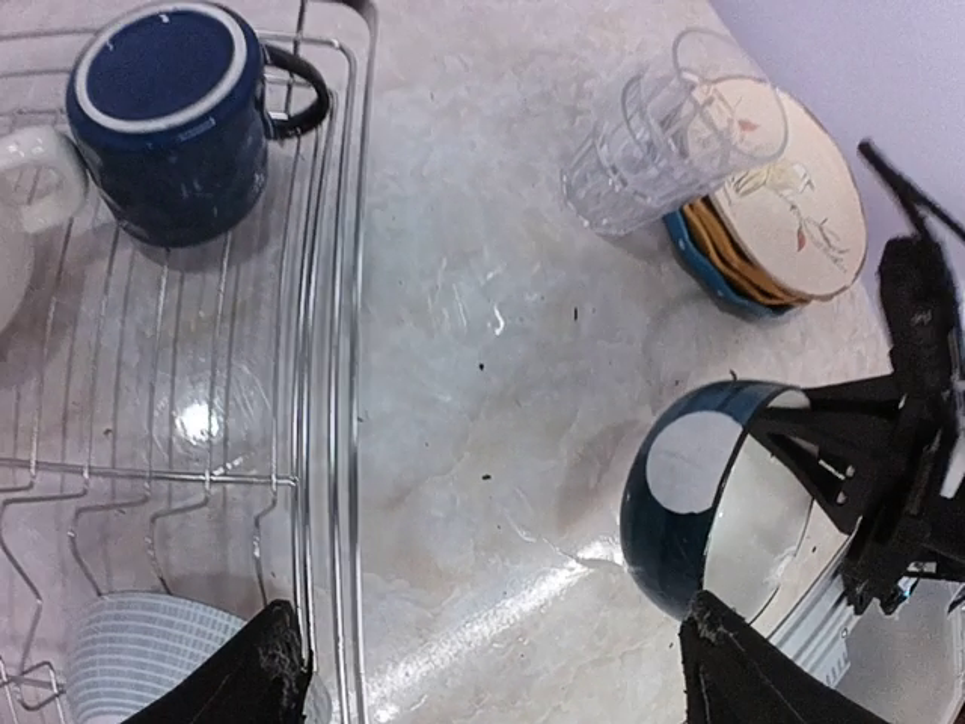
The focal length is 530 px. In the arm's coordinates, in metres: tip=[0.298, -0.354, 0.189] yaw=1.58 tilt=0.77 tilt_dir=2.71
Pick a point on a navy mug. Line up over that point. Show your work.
Navy mug: pixel (172, 128)
Where the gripper would land: (354, 537)
Offset right in the picture ≈ -0.090 m
Offset up in the picture ≈ 0.144 m
Picture right, in the arm's axes = (cos(yaw), sin(yaw)) = (cos(1.58), sin(1.58)) = (-0.009, 1.000)
Picture up, in the arm's axes = (-sin(yaw), cos(yaw)) = (-1.000, -0.009)
Move = offset right × picture right + offset up × picture up = -0.090 × (-0.009, 1.000) + 0.144 × (-1.000, -0.009) = (-0.143, -0.091) m
New position = tip + move = (0.298, -0.354) + (-0.143, -0.091) = (0.155, -0.445) m
Distance to move = √((-0.143)² + (-0.091)²) = 0.169 m
Lined up before moving (within 0.02 m)? 0.169 ≥ 0.02, so no
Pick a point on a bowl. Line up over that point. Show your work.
Bowl: pixel (715, 513)
Where the gripper would land: (354, 537)
Offset right in the picture ≈ 0.097 m
Offset up in the picture ≈ 0.014 m
Picture right, in the arm's axes = (cos(yaw), sin(yaw)) = (cos(1.58), sin(1.58)) = (-0.009, 1.000)
Picture up, in the arm's axes = (-sin(yaw), cos(yaw)) = (-1.000, -0.009)
Move = offset right × picture right + offset up × picture up = 0.097 × (-0.009, 1.000) + 0.014 × (-1.000, -0.009) = (-0.015, 0.097) m
New position = tip + move = (0.298, -0.354) + (-0.015, 0.097) = (0.283, -0.257) m
Distance to move = √((-0.015)² + 0.097²) = 0.098 m
Lined up before moving (within 0.02 m)? 0.098 ≥ 0.02, so no
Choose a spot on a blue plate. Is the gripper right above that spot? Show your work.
Blue plate: pixel (698, 264)
Where the gripper would land: (354, 537)
Offset right in the picture ≈ 0.236 m
Offset up in the picture ≈ 0.176 m
Picture right, in the arm's axes = (cos(yaw), sin(yaw)) = (cos(1.58), sin(1.58)) = (-0.009, 1.000)
Picture up, in the arm's axes = (-sin(yaw), cos(yaw)) = (-1.000, -0.009)
Move = offset right × picture right + offset up × picture up = 0.236 × (-0.009, 1.000) + 0.176 × (-1.000, -0.009) = (-0.178, 0.234) m
New position = tip + move = (0.298, -0.354) + (-0.178, 0.234) = (0.120, -0.120) m
Distance to move = √((-0.178)² + 0.234²) = 0.294 m
Lined up (within 0.02 m)? 0.294 ≥ 0.02, so no
